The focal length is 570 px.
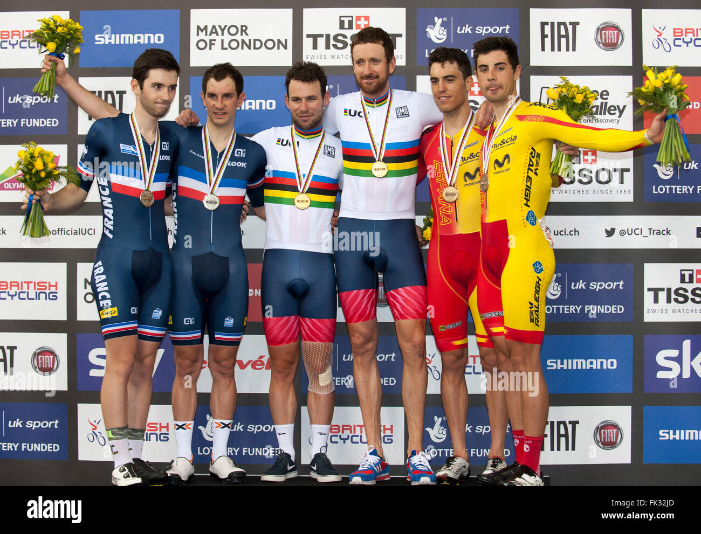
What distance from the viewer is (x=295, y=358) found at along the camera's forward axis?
3.45 m

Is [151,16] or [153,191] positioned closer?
[153,191]

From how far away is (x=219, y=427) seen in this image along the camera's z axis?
3.49 metres

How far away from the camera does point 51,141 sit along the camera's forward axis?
4.20m

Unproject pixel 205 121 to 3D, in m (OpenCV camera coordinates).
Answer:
(-1.06, -1.07, 4.20)

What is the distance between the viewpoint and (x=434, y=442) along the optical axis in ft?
13.6

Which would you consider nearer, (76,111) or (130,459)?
(130,459)

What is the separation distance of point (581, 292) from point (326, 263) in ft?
6.27

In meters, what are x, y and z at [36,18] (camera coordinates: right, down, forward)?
(-2.27, -1.80, 4.14)

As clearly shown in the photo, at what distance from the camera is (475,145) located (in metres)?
3.35

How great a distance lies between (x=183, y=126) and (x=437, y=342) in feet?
6.62

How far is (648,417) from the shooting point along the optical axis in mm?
4055

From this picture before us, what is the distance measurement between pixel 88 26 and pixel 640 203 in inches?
164

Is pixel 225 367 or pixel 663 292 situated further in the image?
pixel 663 292

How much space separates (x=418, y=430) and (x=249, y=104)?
99.4 inches

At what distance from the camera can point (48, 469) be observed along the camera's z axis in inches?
162

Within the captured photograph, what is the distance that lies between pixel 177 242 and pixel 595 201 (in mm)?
2876

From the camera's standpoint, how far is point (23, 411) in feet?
13.6

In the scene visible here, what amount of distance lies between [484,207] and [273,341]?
144 centimetres

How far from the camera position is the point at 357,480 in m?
3.23

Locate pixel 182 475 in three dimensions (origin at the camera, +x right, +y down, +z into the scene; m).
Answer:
(-1.00, 1.24, 3.41)
